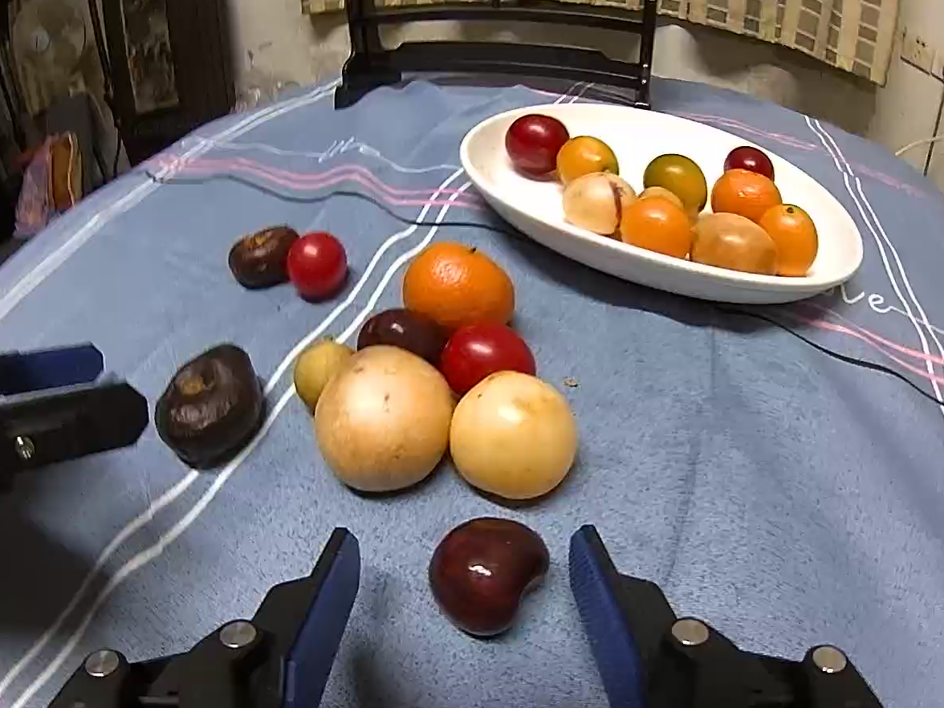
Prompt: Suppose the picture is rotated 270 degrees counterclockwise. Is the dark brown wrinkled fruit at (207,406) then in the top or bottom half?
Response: Top.

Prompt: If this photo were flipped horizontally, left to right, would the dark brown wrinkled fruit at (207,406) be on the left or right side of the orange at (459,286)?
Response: Right.

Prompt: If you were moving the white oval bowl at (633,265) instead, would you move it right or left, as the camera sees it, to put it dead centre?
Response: Left.

